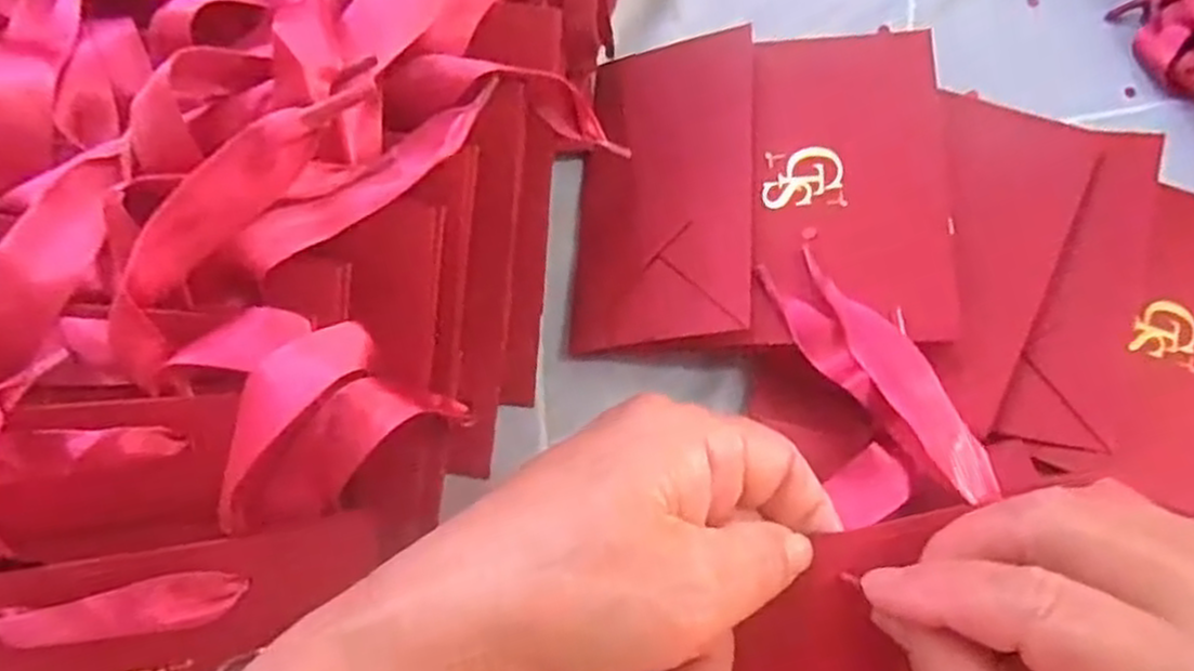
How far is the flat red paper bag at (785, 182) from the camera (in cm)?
31.6
